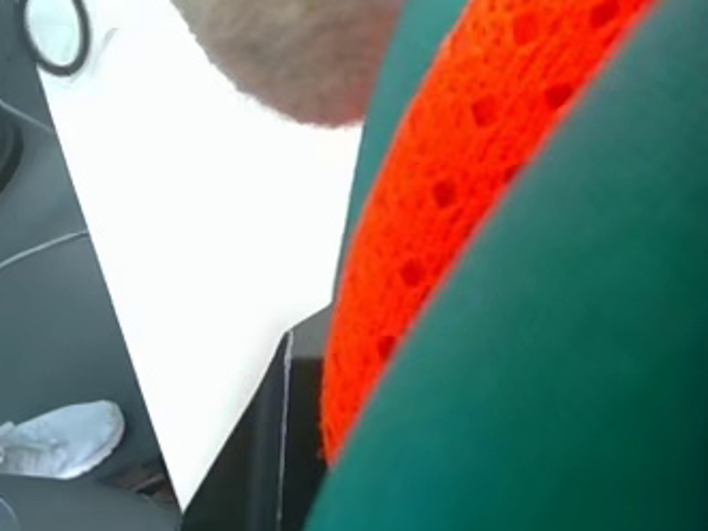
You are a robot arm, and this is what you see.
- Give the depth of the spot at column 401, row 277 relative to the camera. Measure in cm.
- 6.2 cm.
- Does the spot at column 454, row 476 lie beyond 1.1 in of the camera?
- Yes.
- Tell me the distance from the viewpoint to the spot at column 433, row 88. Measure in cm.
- 6.0 cm.
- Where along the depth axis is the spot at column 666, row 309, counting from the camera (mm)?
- 49 mm.
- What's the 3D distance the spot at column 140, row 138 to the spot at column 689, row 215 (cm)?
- 34.6 cm.
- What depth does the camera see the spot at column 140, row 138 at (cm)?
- 37.1 cm.
